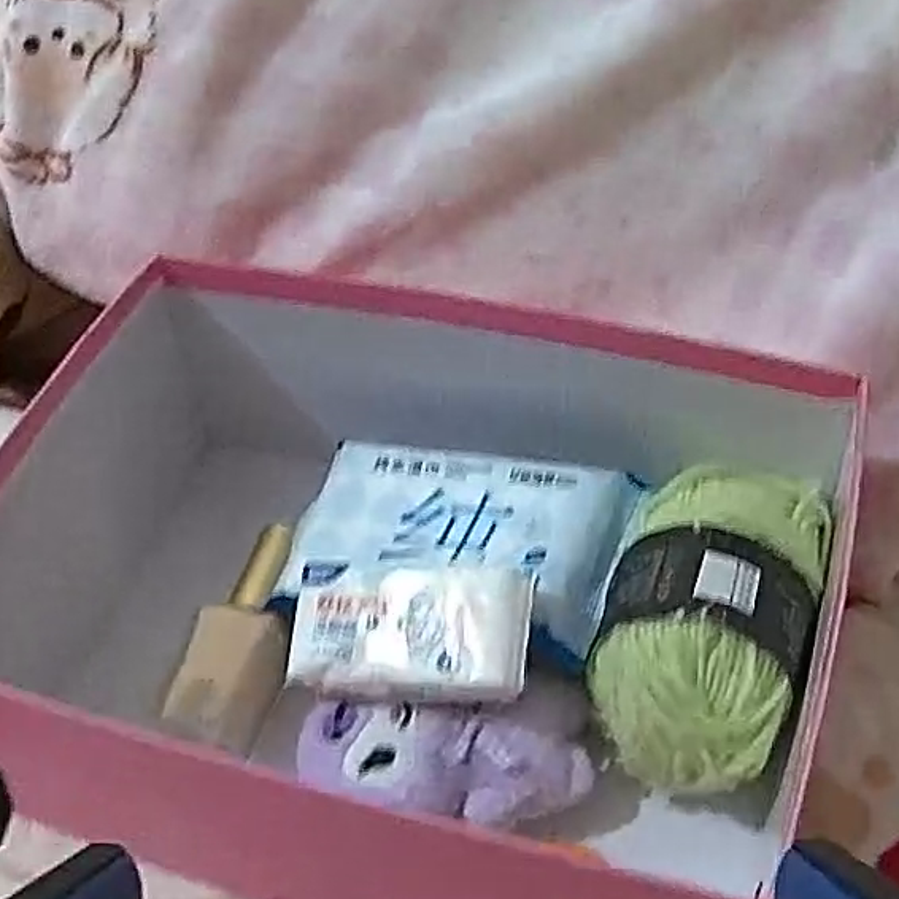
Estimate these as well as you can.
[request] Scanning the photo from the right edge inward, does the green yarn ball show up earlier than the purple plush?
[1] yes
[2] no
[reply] 1
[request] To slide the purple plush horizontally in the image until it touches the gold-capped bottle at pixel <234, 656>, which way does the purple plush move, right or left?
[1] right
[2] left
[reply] 2
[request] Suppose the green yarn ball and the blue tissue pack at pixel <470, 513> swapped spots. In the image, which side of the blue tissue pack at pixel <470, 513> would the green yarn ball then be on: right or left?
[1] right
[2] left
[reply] 2
